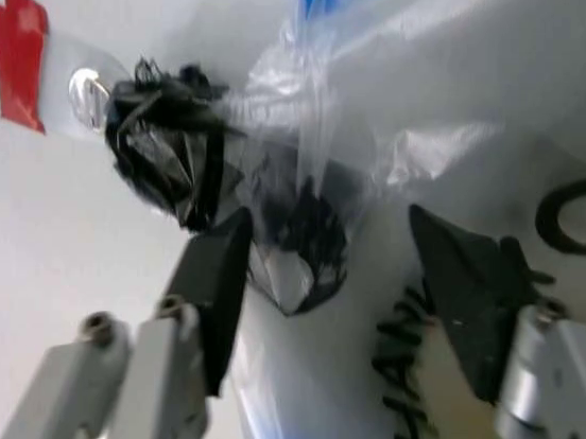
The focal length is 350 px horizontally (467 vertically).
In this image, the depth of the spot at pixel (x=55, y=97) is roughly 7.6 inches.
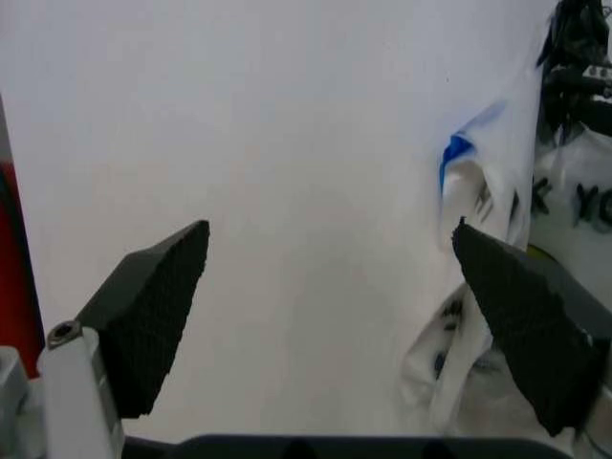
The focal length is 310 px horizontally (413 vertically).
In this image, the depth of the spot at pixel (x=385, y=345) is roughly 19.5 inches.
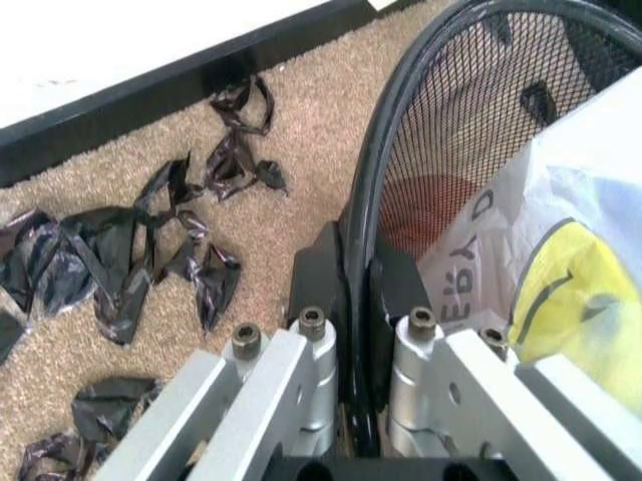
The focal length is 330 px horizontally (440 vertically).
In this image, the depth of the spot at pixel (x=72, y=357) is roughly 11.1 inches.
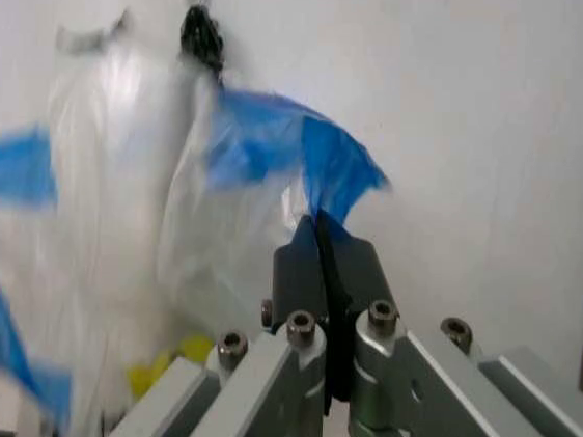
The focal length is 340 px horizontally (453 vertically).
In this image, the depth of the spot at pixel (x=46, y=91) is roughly 21.2 inches.
